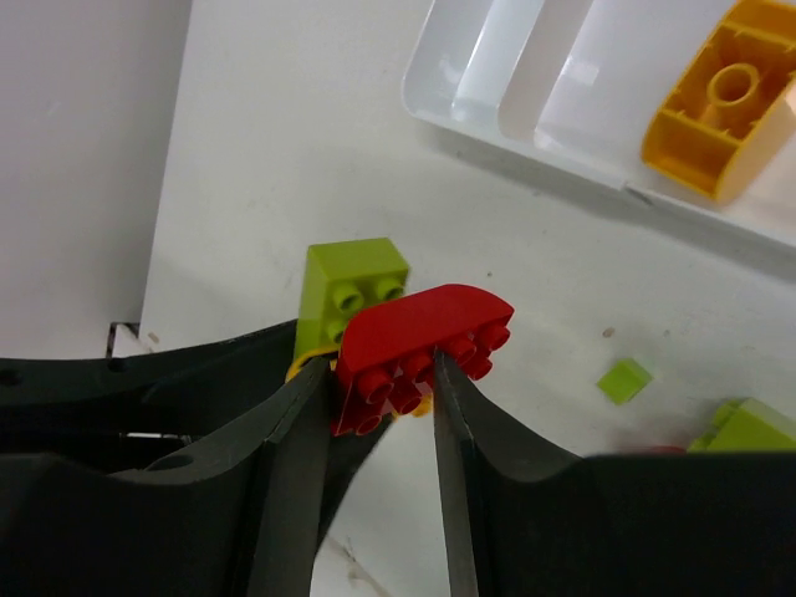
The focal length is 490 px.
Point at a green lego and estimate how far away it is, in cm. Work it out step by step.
Location: (628, 378)
Edge pixels: (608, 397), (639, 366)
Size in the image = sqrt((639 - 608)^2 + (397 - 366)^2) = 44 px
True size ≈ 1.8 cm
Distance = focal length * true size / size in the image = 490 * 1.8 / 44 = 20.0 cm
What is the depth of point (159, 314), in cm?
55.8
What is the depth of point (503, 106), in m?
0.222
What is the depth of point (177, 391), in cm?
17.8
